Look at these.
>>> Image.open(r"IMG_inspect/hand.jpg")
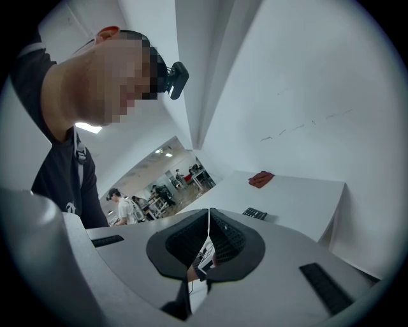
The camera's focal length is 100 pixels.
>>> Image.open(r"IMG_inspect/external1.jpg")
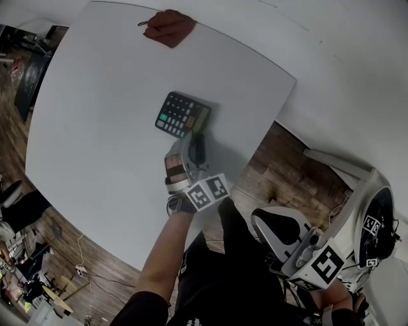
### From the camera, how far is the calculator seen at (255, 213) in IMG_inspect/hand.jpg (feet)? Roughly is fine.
1 foot

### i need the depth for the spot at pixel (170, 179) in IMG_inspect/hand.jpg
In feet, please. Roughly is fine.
15 feet

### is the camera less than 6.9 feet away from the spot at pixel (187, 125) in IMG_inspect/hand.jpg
yes

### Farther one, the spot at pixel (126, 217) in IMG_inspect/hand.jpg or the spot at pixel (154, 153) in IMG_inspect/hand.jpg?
the spot at pixel (154, 153) in IMG_inspect/hand.jpg

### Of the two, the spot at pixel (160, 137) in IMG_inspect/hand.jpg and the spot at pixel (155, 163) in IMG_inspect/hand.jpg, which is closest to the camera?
the spot at pixel (160, 137) in IMG_inspect/hand.jpg

